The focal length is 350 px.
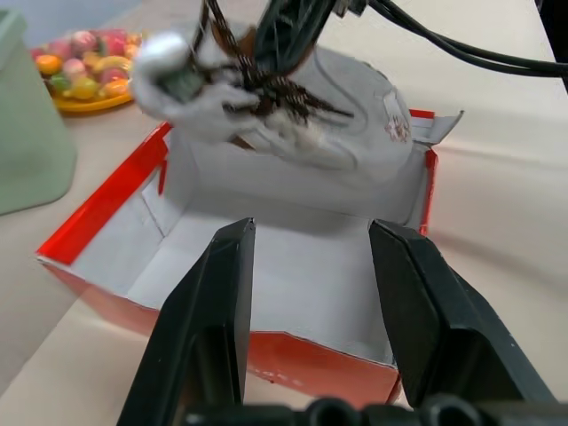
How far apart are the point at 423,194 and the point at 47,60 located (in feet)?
1.530

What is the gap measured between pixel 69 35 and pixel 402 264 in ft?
1.761

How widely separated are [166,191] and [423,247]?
220mm

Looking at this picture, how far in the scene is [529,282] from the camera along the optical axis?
227 mm

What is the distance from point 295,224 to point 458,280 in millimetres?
206

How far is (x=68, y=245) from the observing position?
0.632ft

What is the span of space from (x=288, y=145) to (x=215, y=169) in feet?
0.412

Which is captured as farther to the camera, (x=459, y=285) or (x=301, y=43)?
(x=301, y=43)

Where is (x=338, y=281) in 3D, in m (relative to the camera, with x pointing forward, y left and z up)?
(0.236, -0.036, -0.045)

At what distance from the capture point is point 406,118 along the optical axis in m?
0.194

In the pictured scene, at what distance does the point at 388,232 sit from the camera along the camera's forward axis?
0.286ft

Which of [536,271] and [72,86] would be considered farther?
[72,86]

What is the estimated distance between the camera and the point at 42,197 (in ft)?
1.005

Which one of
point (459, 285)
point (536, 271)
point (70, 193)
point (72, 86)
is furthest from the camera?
point (72, 86)

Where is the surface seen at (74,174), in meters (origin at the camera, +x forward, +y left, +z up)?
(0.348, 0.211, 0.040)

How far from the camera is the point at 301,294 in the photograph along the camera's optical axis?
0.235 meters

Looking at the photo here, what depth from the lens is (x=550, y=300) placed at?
218 mm

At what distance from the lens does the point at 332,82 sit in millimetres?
173

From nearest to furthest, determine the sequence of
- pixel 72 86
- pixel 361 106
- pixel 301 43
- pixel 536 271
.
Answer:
pixel 301 43 → pixel 361 106 → pixel 536 271 → pixel 72 86

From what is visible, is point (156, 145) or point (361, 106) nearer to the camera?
point (361, 106)

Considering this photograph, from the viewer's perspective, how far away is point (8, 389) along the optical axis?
0.700 ft

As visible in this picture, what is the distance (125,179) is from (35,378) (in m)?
0.136

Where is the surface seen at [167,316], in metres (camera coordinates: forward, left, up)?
(0.066, 0.022, -0.019)
